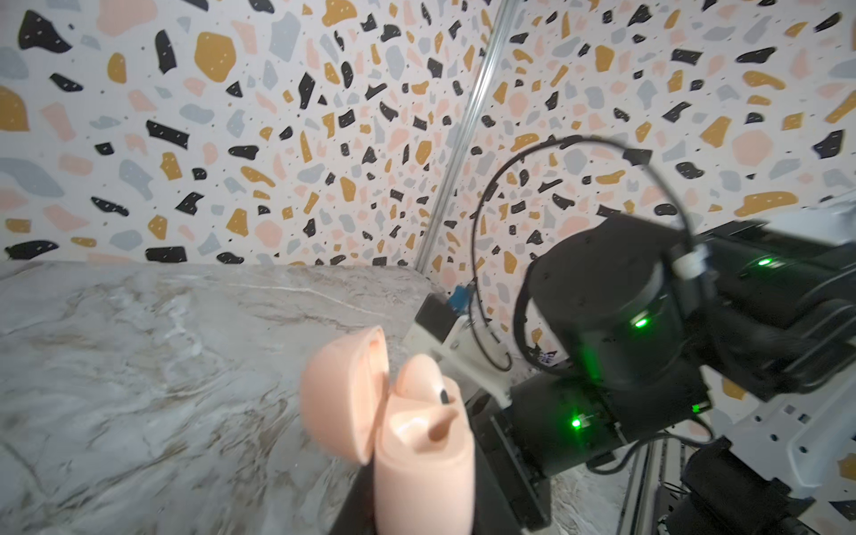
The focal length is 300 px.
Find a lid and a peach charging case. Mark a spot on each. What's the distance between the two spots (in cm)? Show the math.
Lid: pixel (346, 376), depth ≈ 7.0 cm
Peach charging case: pixel (405, 422), depth ≈ 7.3 cm
Difference in the image plane ≈ 1.8 cm
Depth difference = 7.3 - 7.0 = 0.3 cm
Total distance = sqrt(difference in the image plane^2 + depth difference^2) = sqrt(1.8^2 + 0.3^2) = 1.8 cm
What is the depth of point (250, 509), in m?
0.255
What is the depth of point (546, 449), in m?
0.186
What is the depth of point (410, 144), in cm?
80.4
